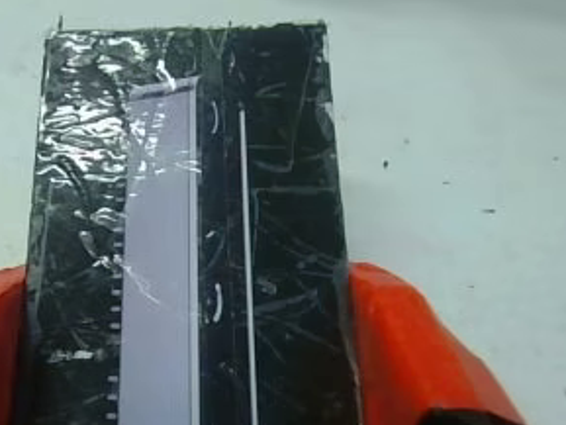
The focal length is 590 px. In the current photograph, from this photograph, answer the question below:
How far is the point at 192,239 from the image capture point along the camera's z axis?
0.116 meters

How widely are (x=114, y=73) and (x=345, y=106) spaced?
0.343 feet

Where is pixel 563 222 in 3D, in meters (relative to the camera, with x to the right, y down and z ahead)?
(0.085, 0.004, 0.200)

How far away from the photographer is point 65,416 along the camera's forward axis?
94 mm

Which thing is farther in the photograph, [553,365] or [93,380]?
[553,365]

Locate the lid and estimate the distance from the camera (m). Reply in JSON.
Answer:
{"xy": [183, 237], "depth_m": 0.116}

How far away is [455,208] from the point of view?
19.7 cm

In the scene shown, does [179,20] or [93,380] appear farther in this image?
[179,20]

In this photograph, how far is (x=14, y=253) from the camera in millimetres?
157

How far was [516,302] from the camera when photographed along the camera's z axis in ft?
0.574

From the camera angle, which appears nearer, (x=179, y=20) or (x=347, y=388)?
(x=347, y=388)

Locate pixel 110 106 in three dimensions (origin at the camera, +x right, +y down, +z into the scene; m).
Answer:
(-0.037, -0.023, 0.131)

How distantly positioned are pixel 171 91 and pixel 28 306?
57mm

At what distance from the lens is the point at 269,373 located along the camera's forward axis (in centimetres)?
10.3

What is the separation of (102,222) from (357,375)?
5.7 centimetres

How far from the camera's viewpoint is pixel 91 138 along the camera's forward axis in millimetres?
126

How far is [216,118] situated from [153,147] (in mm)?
15

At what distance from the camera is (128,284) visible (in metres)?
0.109
